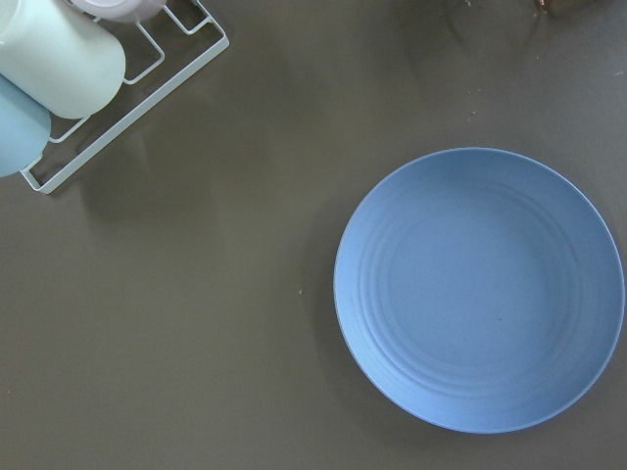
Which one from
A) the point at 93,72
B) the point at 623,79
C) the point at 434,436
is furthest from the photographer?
the point at 623,79

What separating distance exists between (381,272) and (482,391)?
0.12 m

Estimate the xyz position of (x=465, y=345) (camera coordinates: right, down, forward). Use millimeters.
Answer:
(126, 89, 377)

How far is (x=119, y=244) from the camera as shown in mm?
416

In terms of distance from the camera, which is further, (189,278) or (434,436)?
(189,278)

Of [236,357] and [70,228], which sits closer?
[236,357]

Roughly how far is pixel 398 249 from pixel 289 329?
117 mm

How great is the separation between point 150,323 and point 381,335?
0.665 ft

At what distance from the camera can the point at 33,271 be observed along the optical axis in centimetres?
41.9

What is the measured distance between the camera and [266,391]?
1.275 ft

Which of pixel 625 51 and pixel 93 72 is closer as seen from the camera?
pixel 93 72

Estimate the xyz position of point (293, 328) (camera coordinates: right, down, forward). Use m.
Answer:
(-0.018, 0.079, 0.394)

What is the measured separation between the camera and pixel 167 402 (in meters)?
0.39

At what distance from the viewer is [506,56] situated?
41.1cm

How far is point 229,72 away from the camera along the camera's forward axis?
0.43 m

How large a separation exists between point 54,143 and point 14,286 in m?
0.14

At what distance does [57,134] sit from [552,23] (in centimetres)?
46.9

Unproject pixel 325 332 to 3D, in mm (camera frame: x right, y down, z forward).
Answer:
(10, 82, 392)

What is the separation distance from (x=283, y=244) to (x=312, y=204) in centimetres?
4.4

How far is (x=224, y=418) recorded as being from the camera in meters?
0.39

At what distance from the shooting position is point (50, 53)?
29.3 centimetres

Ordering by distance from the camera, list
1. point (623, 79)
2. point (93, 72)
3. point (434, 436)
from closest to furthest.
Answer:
point (93, 72), point (434, 436), point (623, 79)

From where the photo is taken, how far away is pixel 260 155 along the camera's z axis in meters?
0.42
